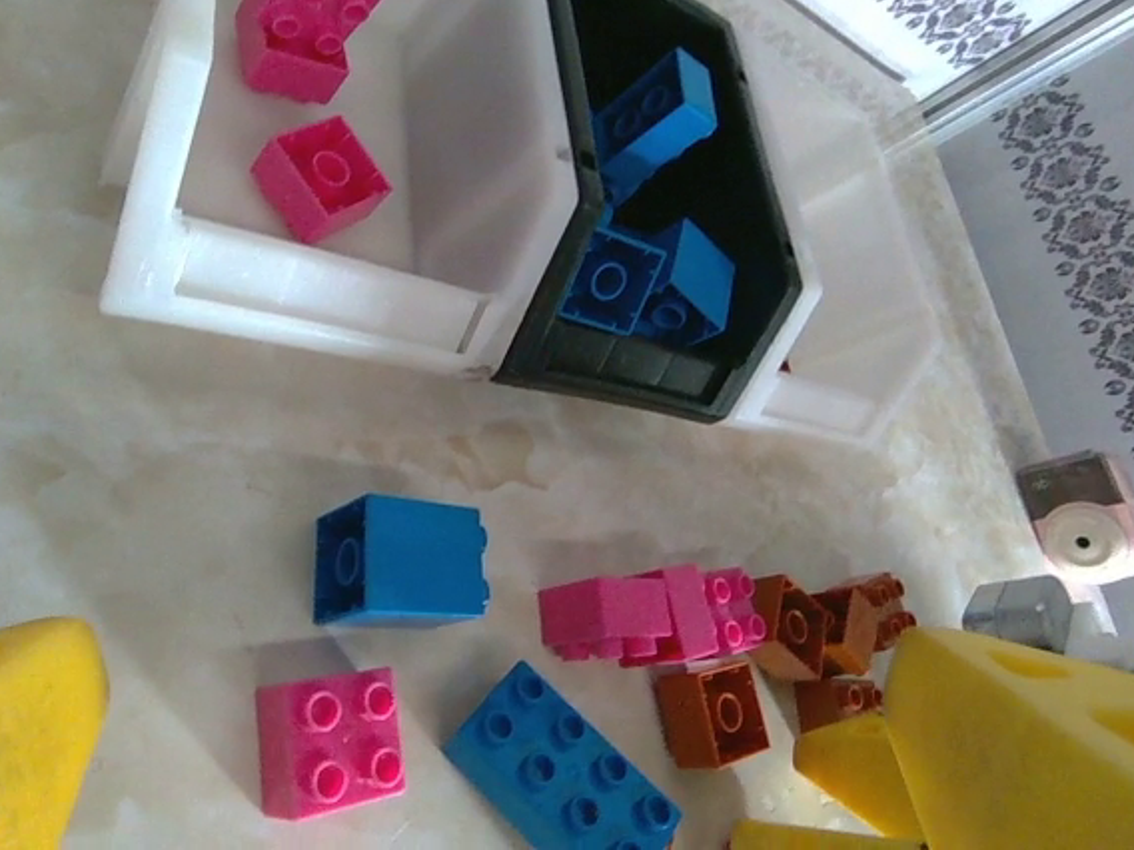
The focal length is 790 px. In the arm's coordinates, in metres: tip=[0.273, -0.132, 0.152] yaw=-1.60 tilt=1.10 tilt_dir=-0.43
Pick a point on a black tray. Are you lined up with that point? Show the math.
Black tray: at (631, 372)
Spot straight below the gripper: (144, 732)
Error right in the image ≈ 0.138 m
Error up in the image ≈ 0.130 m
Image right, in the arm's axes = (cos(yaw), sin(yaw)) = (cos(-1.60), sin(-1.60)) = (-0.029, -1.000)
Image up, in the arm's axes = (-sin(yaw), cos(yaw)) = (1.000, -0.029)
Move = error right × image right + error up × image up = 0.138 × (-0.029, -1.000) + 0.130 × (1.000, -0.029) = (0.126, -0.142) m
Goal = tip + move = (0.273, -0.132) + (0.126, -0.142) = (0.399, -0.274) m
Distance to move = √(0.126² + (-0.142)²) = 0.190 m
Lined up (within 0.02 m)? 0.190 ≥ 0.02, so no
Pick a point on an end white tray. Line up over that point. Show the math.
End white tray: at (851, 400)
Spot straight below the gripper: (144, 732)
Error right in the image ≈ 0.279 m
Error up in the image ≈ 0.157 m
Image right, in the arm's axes = (cos(yaw), sin(yaw)) = (cos(-1.60), sin(-1.60)) = (-0.029, -1.000)
Image up, in the arm's axes = (-sin(yaw), cos(yaw)) = (1.000, -0.029)
Move = error right × image right + error up × image up = 0.279 × (-0.029, -1.000) + 0.157 × (1.000, -0.029) = (0.149, -0.284) m
Goal = tip + move = (0.273, -0.132) + (0.149, -0.284) = (0.422, -0.416) m
Distance to move = √(0.149² + (-0.284)²) = 0.321 m
Lined up to begin with (within 0.02 m)? 0.321 ≥ 0.02, so no
